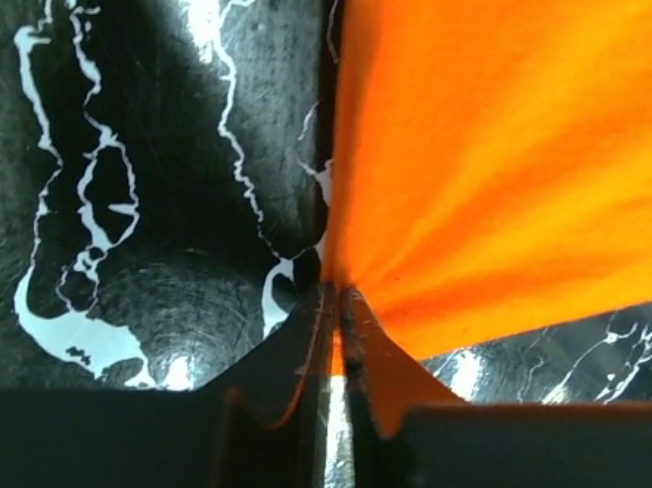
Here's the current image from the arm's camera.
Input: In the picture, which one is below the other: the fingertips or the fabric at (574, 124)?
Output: the fingertips
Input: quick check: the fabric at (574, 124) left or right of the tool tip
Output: right
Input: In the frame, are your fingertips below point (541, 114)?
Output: yes
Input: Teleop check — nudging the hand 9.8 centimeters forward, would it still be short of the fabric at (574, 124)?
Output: no
